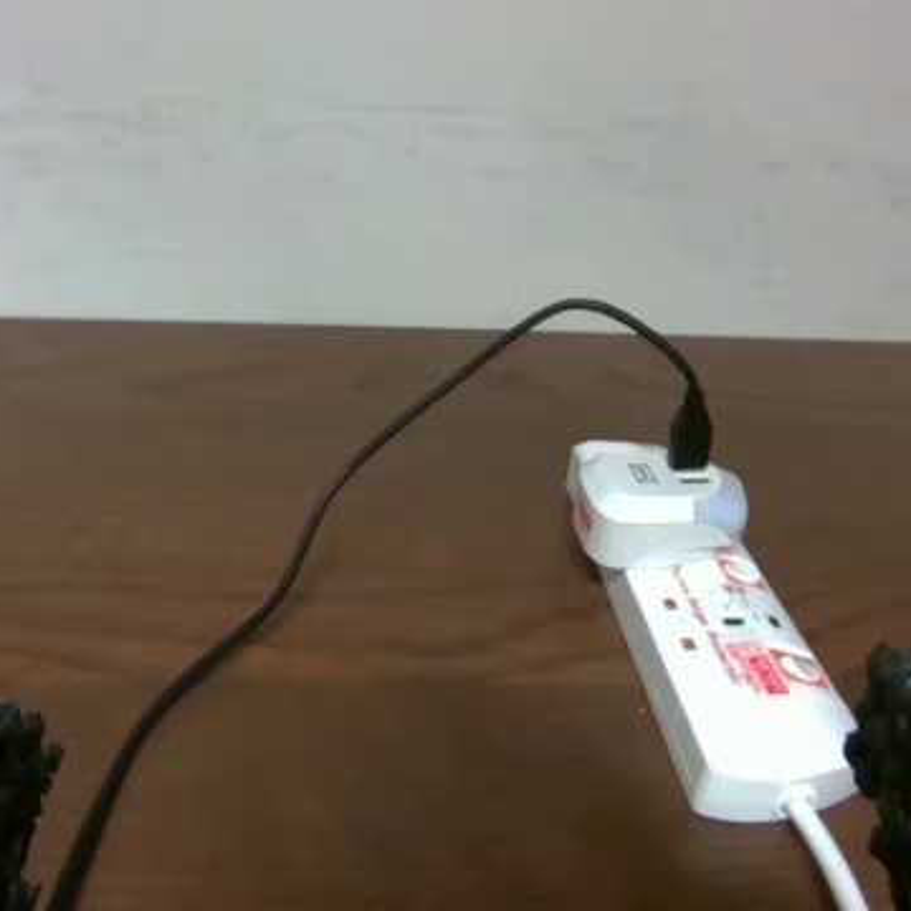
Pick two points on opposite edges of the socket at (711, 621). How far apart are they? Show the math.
True size ≈ 16.1 cm
Edge pixels: (638, 444), (794, 818)
Apparent size = √((794 - 638)² + (818 - 444)²) = 405 px
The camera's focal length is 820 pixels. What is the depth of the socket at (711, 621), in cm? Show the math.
Depth = focal length · true size / apparent size = 820 · 16.1 / 405 = 32.6 cm
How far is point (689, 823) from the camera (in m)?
0.276
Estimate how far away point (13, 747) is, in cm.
9.2
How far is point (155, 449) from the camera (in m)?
0.462
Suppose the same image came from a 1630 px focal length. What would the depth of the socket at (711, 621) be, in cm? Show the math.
Depth = focal length · true size / apparent size = 1630 · 16.1 / 405 = 64.8 cm
